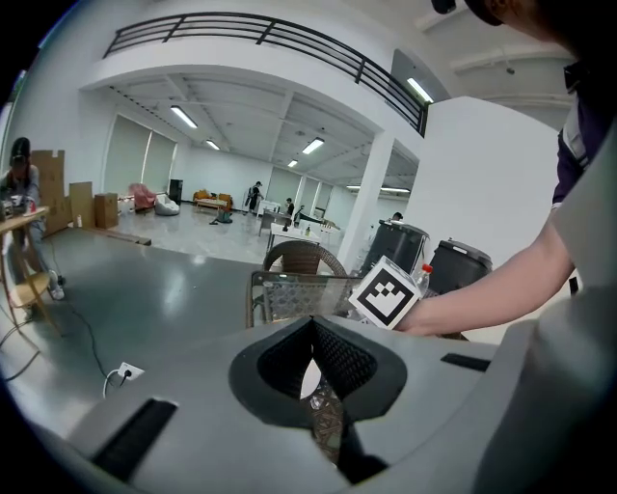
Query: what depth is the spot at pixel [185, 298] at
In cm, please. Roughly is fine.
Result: 90
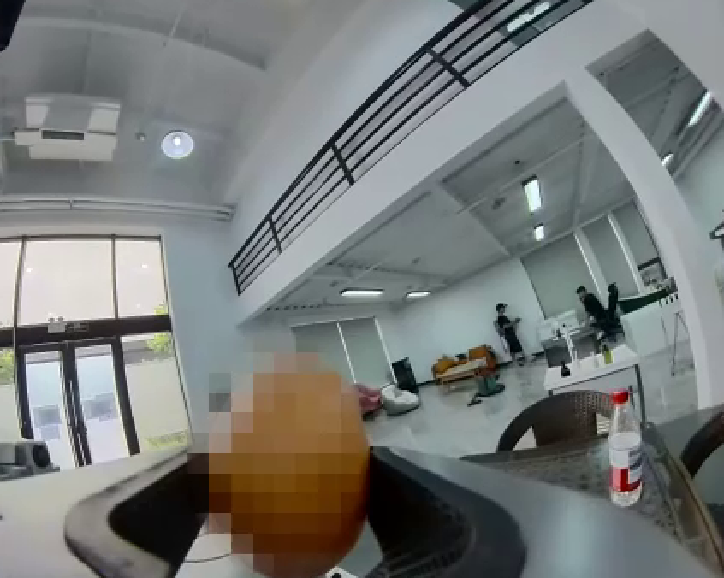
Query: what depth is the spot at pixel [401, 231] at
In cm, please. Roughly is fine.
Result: 350
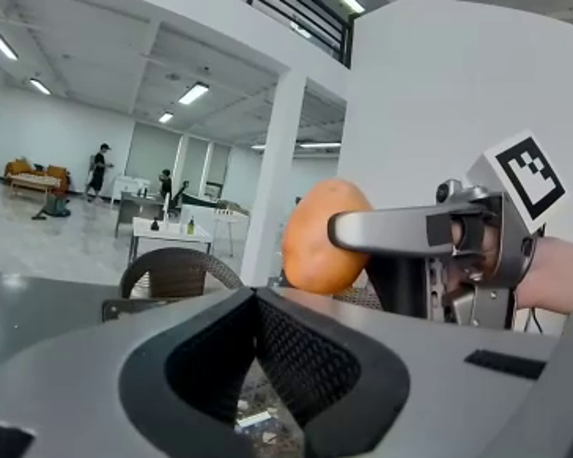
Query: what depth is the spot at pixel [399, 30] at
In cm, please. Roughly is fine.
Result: 208
